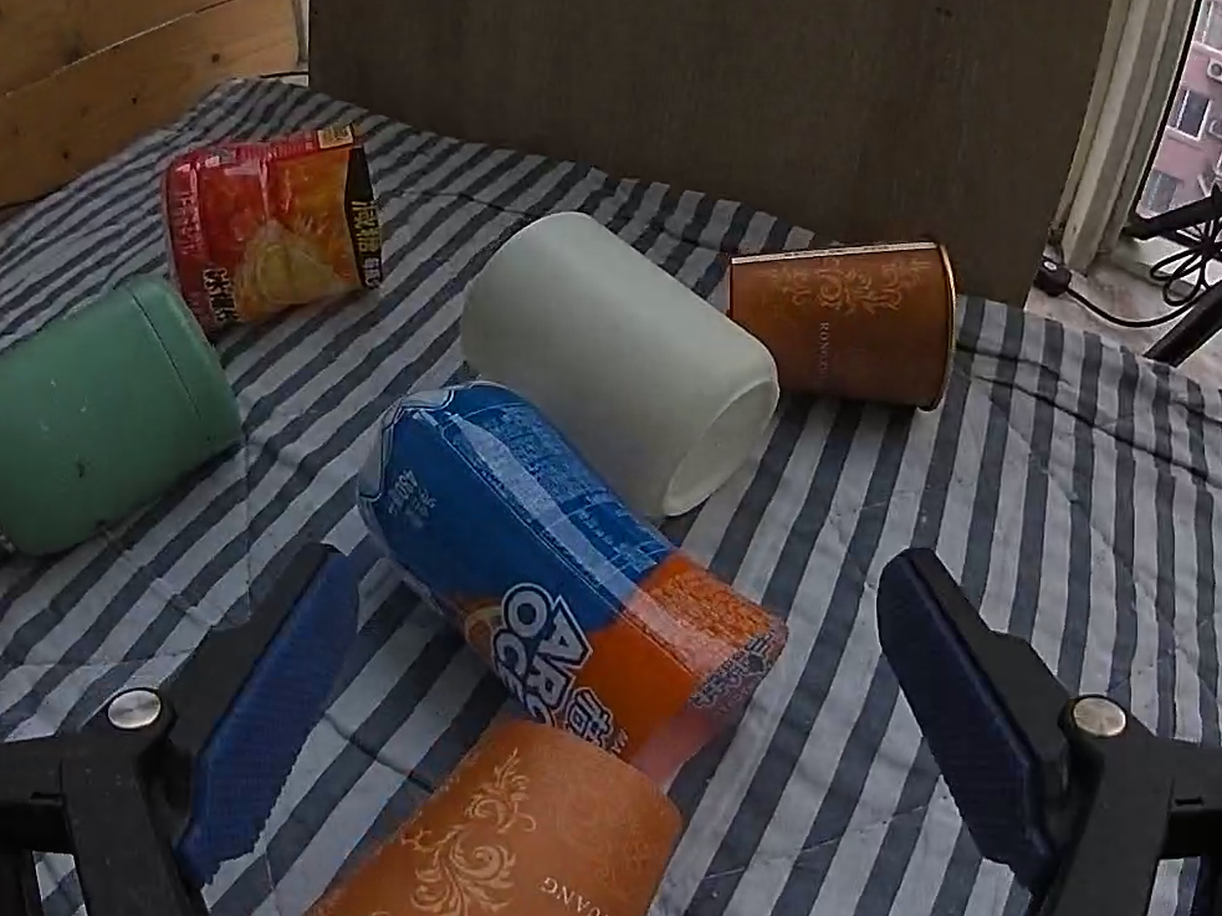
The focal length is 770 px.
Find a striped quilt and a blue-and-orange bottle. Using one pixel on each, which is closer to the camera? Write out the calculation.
Striped quilt: pixel (1169, 542), depth ≈ 24.9 cm
Blue-and-orange bottle: pixel (561, 579), depth ≈ 17.8 cm
Depths: 17.8 < 24.9
Answer: blue-and-orange bottle
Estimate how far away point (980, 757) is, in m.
0.07
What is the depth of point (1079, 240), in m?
0.42
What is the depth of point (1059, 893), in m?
0.04
